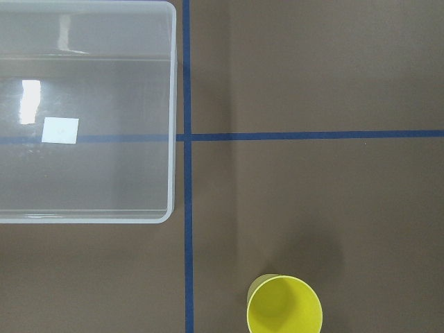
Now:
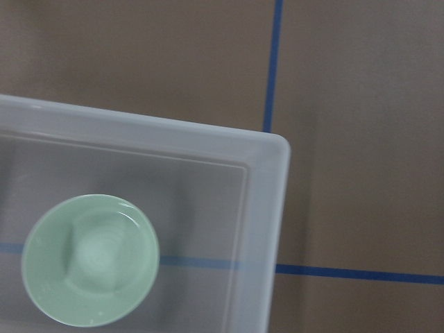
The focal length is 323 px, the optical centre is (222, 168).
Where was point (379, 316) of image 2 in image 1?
[304, 168]
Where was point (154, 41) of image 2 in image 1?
out of view
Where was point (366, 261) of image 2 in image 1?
[287, 125]
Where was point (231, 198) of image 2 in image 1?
[164, 86]
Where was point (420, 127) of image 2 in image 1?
[326, 11]
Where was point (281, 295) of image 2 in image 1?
[214, 158]
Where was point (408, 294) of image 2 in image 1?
[329, 148]
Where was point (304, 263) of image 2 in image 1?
[231, 131]
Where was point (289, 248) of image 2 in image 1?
[217, 120]
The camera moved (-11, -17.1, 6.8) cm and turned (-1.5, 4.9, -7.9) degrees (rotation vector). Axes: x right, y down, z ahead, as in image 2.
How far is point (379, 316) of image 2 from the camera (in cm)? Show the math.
Match in image 1: (304, 168)
Lens distortion: small
With the camera's turn undone = (304, 168) rotated by (1.5, -4.9, 7.9) degrees = (275, 169)
Shift in y = 169 - 316 = -147 px
Pixels from centre = 169 - 168 = 1 px
Depth = (focal length · move down - pixels from centre · move ahead) / shift = (323 · (-17.1) - 1 · 6.8) / (-147) = (-5523.3 - 6.8) / (-147) = -5530.1 / (-147) = 37.6 cm
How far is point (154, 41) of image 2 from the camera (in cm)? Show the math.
Match in image 1: out of view, so can't triangulate
Estimated depth ≈ 38.1 cm
